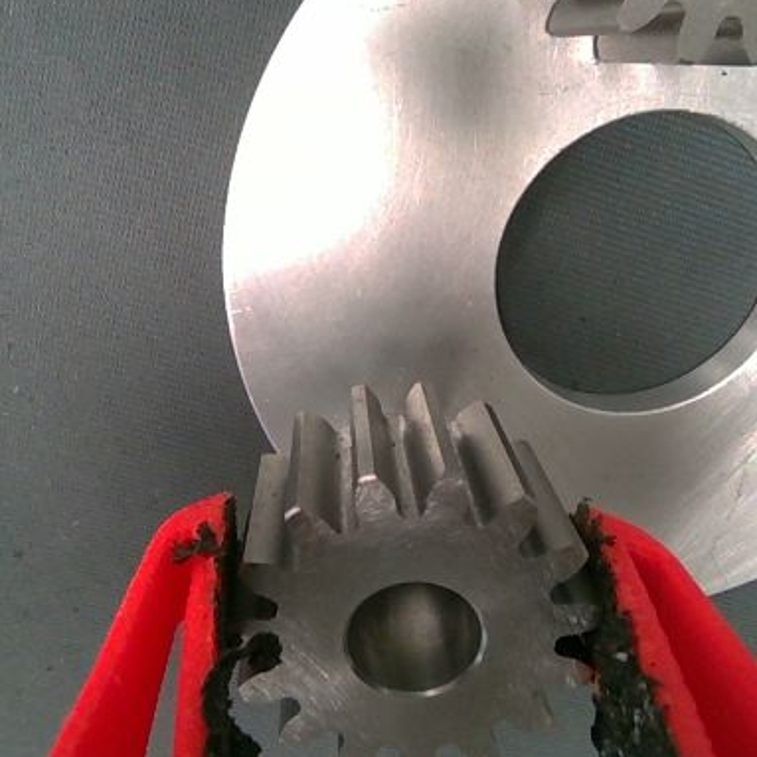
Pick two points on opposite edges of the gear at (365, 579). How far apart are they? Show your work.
Actual size ~ 3.6 cm
Opposite edges: (243, 578), (579, 583)
Size in the image = sqrt((579 - 243)**2 + (583 - 578)**2) = 336 px
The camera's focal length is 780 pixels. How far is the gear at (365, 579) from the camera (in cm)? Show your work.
Distance from the camera = focal length * actual size / size in the image = 780 * 3.6 / 336 = 8.4 cm
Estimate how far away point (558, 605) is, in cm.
8.1
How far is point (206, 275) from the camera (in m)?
0.131
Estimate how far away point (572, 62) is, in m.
0.116
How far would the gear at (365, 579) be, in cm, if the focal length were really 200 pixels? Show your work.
Distance from the camera = focal length * actual size / size in the image = 200 * 3.6 / 336 = 2.1 cm
